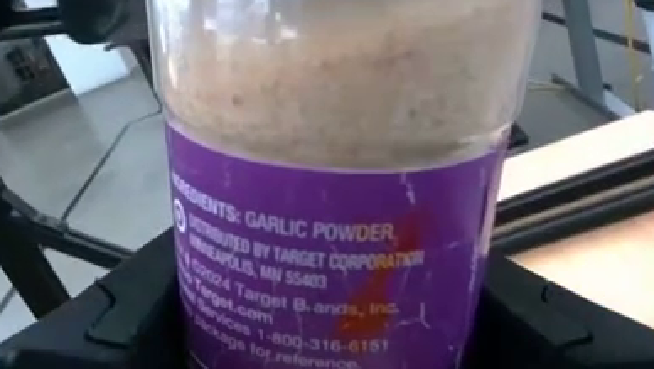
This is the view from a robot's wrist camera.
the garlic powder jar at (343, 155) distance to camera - 0.058 m
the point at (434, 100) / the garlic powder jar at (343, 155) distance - 0.011 m
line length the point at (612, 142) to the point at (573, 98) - 2.139 m
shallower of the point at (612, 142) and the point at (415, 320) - the point at (415, 320)
